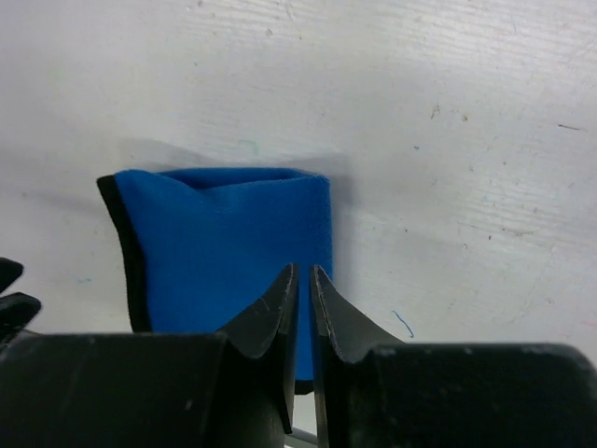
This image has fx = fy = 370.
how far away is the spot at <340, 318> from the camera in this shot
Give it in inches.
I'd estimate 3.6 in.
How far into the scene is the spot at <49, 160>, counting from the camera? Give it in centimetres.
It's about 26.5 cm away.
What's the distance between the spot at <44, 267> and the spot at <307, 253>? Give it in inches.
My estimate is 9.9 in.
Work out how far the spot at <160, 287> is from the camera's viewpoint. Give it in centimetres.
That's 25.0 cm.
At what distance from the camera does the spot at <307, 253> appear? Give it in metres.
Roughly 0.200 m.
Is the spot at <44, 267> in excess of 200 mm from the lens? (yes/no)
Yes
